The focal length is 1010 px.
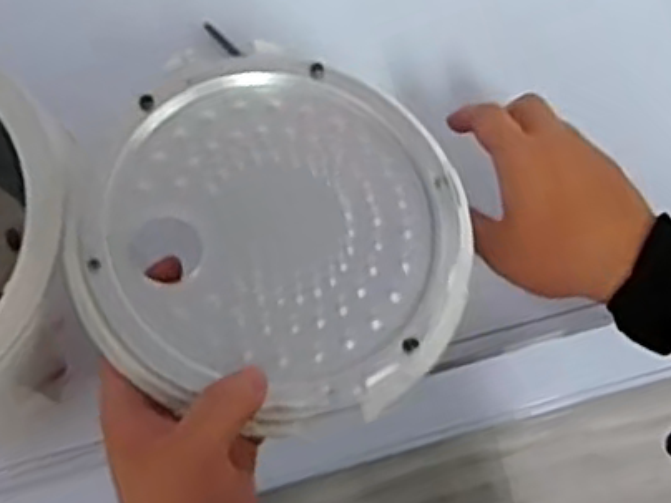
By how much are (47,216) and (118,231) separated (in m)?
0.040

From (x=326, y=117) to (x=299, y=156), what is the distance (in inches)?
1.10

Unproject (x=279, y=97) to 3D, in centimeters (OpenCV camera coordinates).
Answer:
(-2.9, -8.1, 53.4)

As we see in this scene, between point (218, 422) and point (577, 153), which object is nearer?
point (218, 422)

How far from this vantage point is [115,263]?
488mm

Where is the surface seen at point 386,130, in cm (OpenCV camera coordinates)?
(2.7, -6.4, 53.8)

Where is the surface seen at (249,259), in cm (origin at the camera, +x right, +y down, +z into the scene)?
(-4.2, 0.4, 50.2)

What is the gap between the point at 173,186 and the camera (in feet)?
1.665

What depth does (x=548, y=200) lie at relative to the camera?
535 millimetres

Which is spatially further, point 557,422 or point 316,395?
point 557,422

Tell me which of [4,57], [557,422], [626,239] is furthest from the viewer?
[557,422]

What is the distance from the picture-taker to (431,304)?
511 mm

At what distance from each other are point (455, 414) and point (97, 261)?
3.626 ft

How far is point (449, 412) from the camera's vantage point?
151.9cm

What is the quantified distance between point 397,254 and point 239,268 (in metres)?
0.081

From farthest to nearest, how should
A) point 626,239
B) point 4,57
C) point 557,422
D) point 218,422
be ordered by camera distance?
point 557,422
point 4,57
point 626,239
point 218,422

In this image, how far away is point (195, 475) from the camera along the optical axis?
17.81 inches

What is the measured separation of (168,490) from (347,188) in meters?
0.175

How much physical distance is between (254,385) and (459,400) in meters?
1.081

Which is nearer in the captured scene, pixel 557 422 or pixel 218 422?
pixel 218 422

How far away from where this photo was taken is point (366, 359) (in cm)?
49.9

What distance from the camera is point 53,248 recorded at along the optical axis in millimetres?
501

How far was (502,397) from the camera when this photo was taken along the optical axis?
1496 mm
